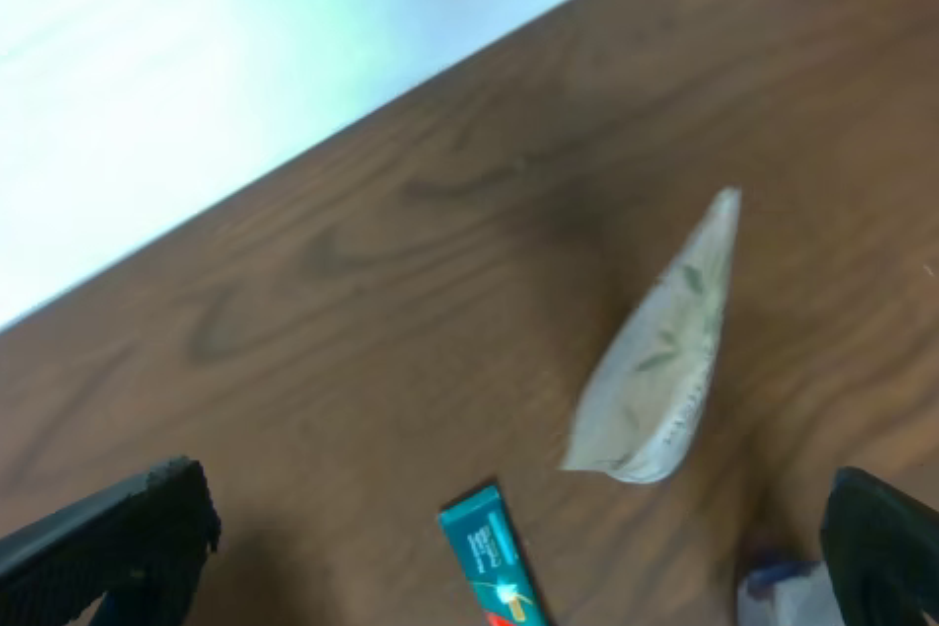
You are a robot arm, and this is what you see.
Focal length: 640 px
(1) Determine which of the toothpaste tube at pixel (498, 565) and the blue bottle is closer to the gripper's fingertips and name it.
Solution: blue bottle
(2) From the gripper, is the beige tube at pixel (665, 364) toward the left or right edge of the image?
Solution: right
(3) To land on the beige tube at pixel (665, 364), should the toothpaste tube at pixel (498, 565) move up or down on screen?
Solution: up
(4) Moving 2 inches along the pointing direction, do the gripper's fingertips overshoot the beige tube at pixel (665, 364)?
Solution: No.
